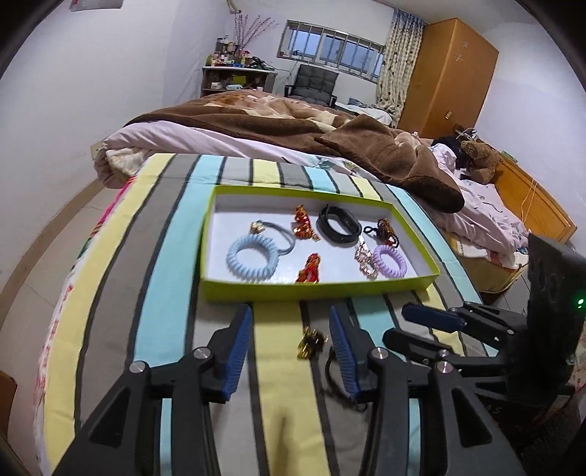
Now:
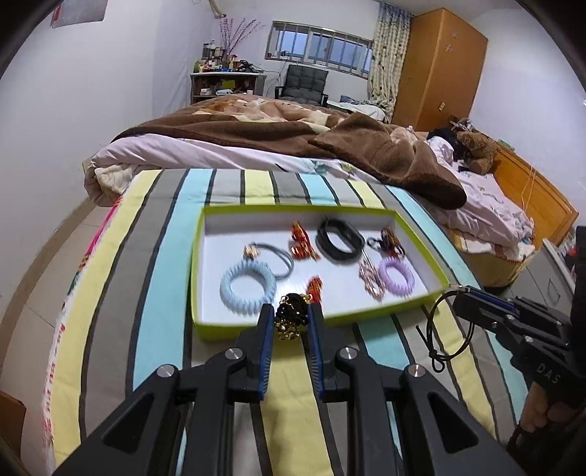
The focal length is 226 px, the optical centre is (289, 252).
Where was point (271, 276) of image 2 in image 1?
[274, 250]
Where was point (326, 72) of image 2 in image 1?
[336, 74]
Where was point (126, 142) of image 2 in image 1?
[139, 127]
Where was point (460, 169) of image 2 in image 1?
[462, 177]
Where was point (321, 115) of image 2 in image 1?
[328, 115]
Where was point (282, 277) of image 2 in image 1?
[284, 252]
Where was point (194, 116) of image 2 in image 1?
[205, 108]
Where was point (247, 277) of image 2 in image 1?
[252, 249]
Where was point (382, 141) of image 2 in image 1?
[385, 144]
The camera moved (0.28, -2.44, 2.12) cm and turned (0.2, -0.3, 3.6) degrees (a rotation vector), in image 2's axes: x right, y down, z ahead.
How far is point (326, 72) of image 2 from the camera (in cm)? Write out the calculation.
In image 1: (336, 74)
Lens distortion: too large to triangulate
Depth ≈ 183.7 cm
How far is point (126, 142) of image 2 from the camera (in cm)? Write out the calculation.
In image 1: (139, 127)
Lens distortion: too large to triangulate
Depth ≈ 45.6 cm
